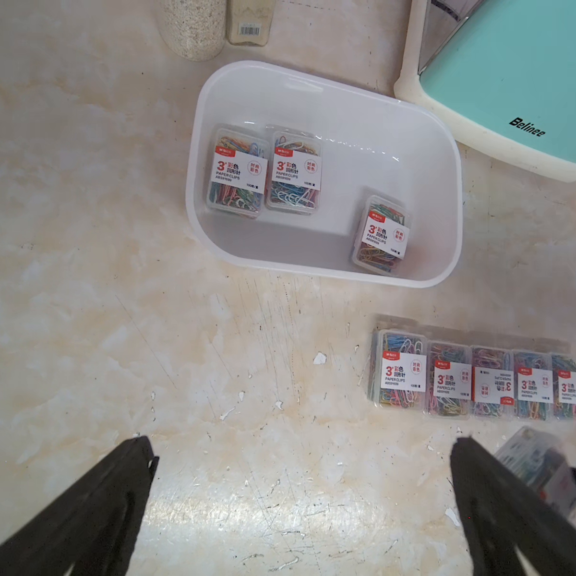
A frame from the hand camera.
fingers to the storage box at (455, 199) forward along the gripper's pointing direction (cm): 24
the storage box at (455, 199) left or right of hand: right
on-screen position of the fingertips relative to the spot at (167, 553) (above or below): above
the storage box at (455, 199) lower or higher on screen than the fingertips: higher
